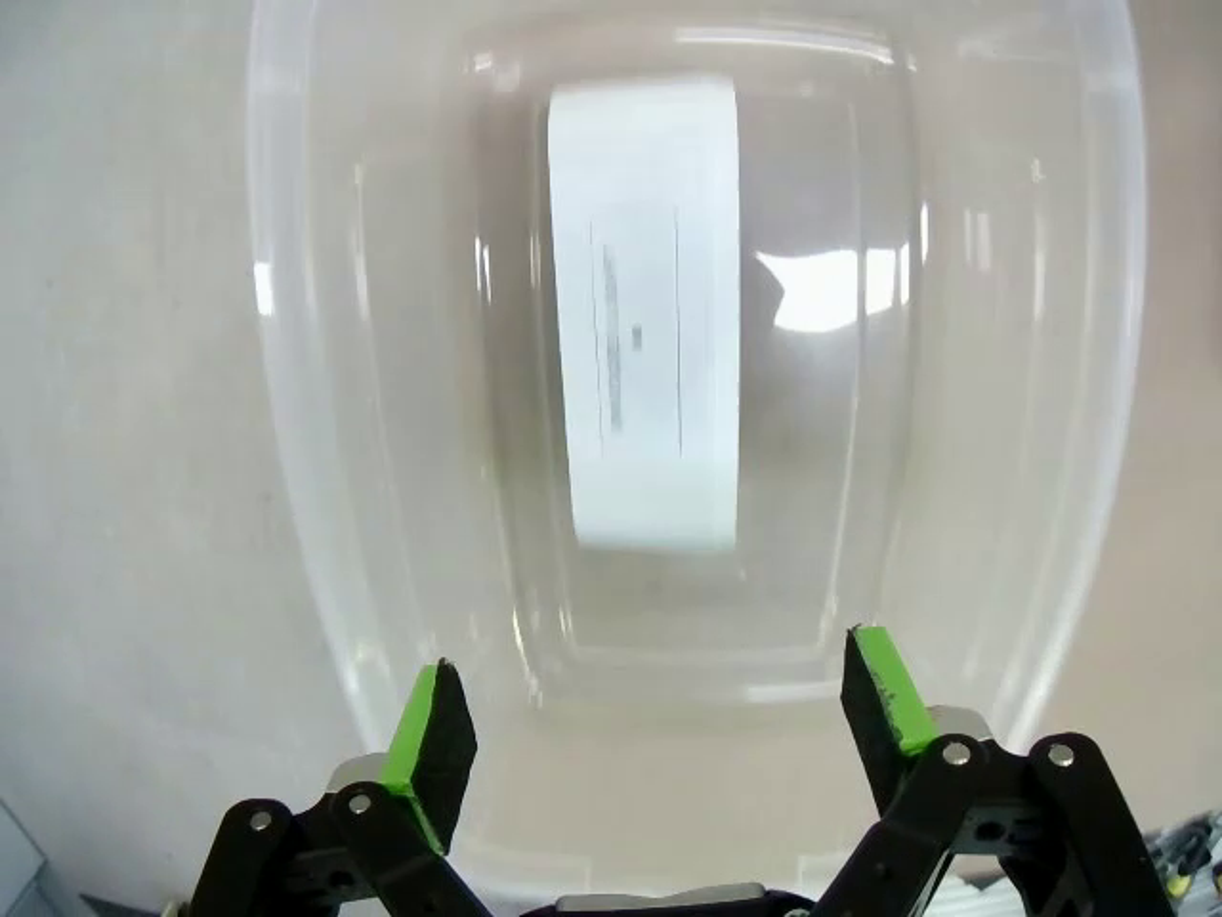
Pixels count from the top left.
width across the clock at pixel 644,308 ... 5cm
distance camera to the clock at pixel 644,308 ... 17cm
